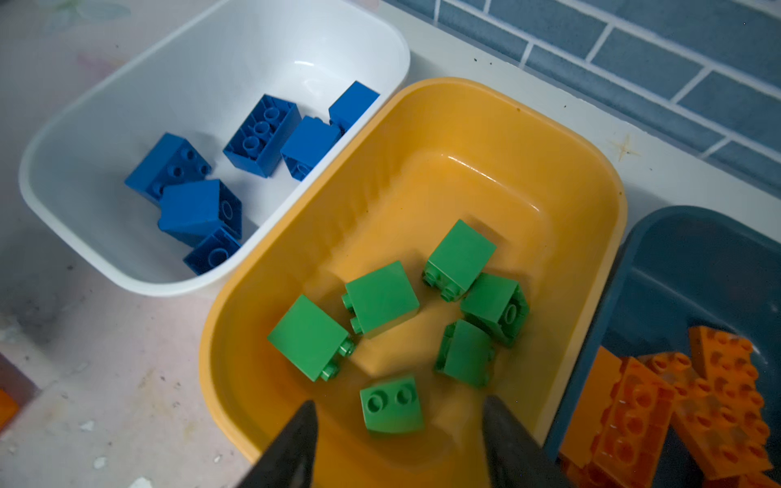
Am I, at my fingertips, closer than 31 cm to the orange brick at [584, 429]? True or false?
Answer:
True.
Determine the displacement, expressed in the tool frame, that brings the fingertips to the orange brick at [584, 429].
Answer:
Right 10.4 cm, then down 6.1 cm, then forward 3.2 cm.
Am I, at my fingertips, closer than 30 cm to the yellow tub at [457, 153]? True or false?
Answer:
True.
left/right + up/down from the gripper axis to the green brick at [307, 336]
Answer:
Left 5.1 cm, then down 2.7 cm.
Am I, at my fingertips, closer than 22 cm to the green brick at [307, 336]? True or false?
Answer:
True.
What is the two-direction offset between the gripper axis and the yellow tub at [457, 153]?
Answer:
Right 5.5 cm, then up 5.3 cm.
